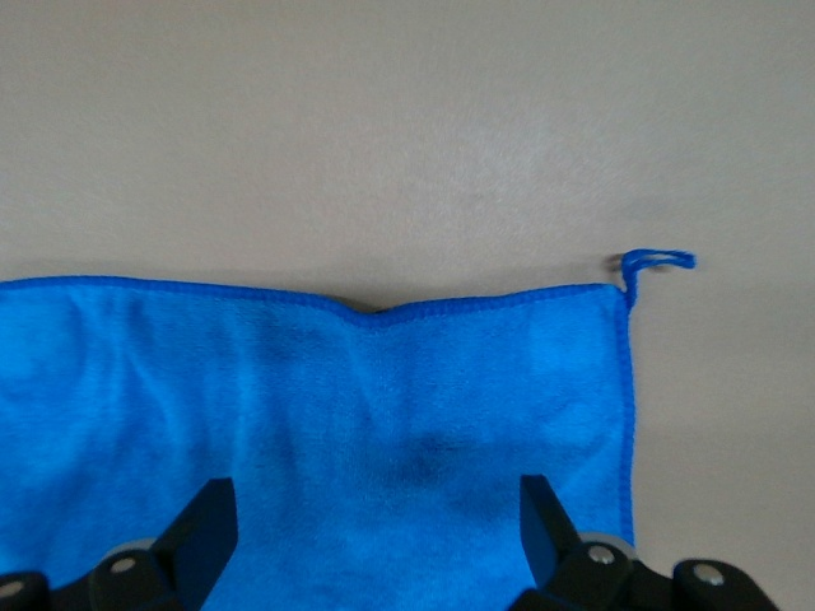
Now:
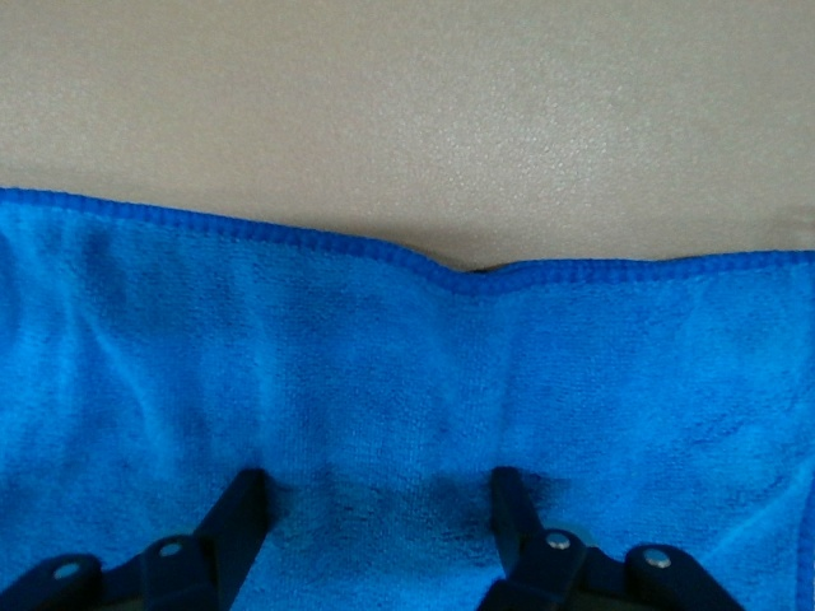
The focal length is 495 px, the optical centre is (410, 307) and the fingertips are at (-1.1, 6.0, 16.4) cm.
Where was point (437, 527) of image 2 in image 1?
[365, 487]
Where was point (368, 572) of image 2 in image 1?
[323, 524]
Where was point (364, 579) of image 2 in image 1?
[321, 530]
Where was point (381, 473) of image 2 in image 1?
[326, 451]
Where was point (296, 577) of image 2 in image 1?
[272, 527]
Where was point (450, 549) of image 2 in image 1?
[375, 503]
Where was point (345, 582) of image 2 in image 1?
[308, 532]
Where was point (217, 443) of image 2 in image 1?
[214, 436]
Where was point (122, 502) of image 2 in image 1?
[152, 482]
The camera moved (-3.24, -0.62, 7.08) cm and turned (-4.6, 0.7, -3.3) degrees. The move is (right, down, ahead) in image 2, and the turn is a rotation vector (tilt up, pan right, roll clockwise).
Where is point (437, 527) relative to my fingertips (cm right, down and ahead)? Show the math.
In image 1: (365, 487)
Lens distortion: small
Without the rotation = (365, 487) rotated by (4.6, -0.7, 3.3) degrees = (351, 440)
Shift in y = 440 - 527 = -87 px
Pixels from centre = 440 - 307 = 133 px
Depth = (focal length * move down - pixels from centre * move ahead) / shift = (495 * (-0.62) - 133 * 7.08) / (-87) = (-306.9 - 941.64) / (-87) = -1248.54 / (-87) = 14.4 cm
Right of the camera = (x - centre x) * depth / focal length = (437 - 410) * 14.4 / 495 = 0.8 cm
Down from the camera = (y - centre y) * depth / focal length = (527 - 307) * 14.4 / 495 = 6.4 cm
From the fingertips = (right, down, depth) - fingertips = (0.8, 6.4, 14.4) - (-1.1, 6.0, 16.4) = (1.9, 0.4, -2.0) cm
Between the fingers? yes
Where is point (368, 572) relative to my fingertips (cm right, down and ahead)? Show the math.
In image 1: (323, 524)
Lens distortion: small
Without the rotation = (323, 524) rotated by (4.6, -0.7, 3.3) degrees = (309, 473)
Shift in y = 473 - 572 = -99 px
Pixels from centre = 473 - 307 = 166 px
Depth = (focal length * move down - pixels from centre * move ahead) / shift = (495 * (-0.62) - 166 * 7.08) / (-99) = (-306.9 - 1175.28) / (-99) = -1482.18 / (-99) = 15.0 cm
Right of the camera = (x - centre x) * depth / focal length = (368 - 410) * 15.0 / 495 = -1.3 cm
Down from the camera = (y - centre y) * depth / focal length = (572 - 307) * 15.0 / 495 = 8.0 cm
From the fingertips = (right, down, depth) - fingertips = (-1.3, 8.0, 15.0) - (-1.1, 6.0, 16.4) = (-0.2, 2.0, -1.4) cm
Between the fingers? no
